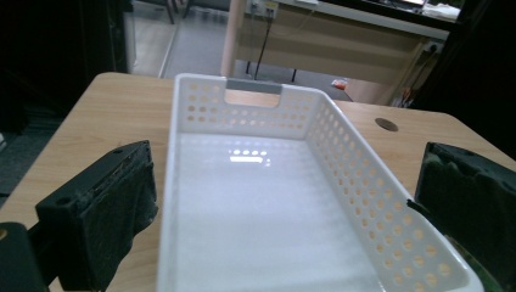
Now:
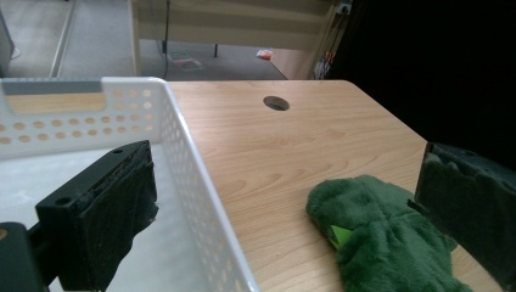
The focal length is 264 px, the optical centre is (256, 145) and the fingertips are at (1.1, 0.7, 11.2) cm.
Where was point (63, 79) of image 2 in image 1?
[256, 81]
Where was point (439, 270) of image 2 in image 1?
out of view
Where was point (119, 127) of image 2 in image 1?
[280, 122]
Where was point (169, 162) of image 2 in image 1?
[318, 154]
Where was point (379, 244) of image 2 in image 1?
out of view
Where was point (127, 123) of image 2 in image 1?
[286, 120]
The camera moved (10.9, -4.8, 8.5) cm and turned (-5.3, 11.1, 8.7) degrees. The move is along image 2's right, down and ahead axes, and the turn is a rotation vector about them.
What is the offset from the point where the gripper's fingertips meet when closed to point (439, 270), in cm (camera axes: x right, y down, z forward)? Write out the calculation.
In image 1: out of view, so can't triangulate
Estimated depth ≈ 21.9 cm
Right of the camera ≈ 15.4 cm
Down from the camera ≈ 10.5 cm
Offset = (right, down, depth) - fingertips = (15.4, 10.5, 21.9) - (1.1, 0.7, 11.2) = (14.3, 9.8, 10.7) cm
If I closed now, would that point be between the fingertips? no
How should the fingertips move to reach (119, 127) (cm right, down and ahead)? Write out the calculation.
In image 1: (280, 122)
Lens distortion: small
Corrected for the turn = (280, 122) rotated by (5.3, -11.1, -8.7) degrees = (223, 98)
Shift in x = 223 - 119 = 104 px
Pixels from centre = 223 - 256 = -33 px
Depth = (focal length × move right - pixels from centre × move ahead) / shift = (264 × 10.9 - (-33) × 8.5) / 104 = (2877.6 - (-280.5)) / 104 = 3158.1 / 104 = 30.4 cm
Right of the camera = (x - centre x) × depth / focal length = (119 - 256) × 30.4 / 264 = -15.8 cm
Down from the camera = (y - centre y) × depth / focal length = (127 - 145) × 30.4 / 264 = -2.1 cm
Offset = (right, down, depth) - fingertips = (-15.8, -2.1, 30.4) - (1.1, 0.7, 11.2) = (-16.9, -2.8, 19.2) cm
If I closed now, would that point be between the fingertips? no
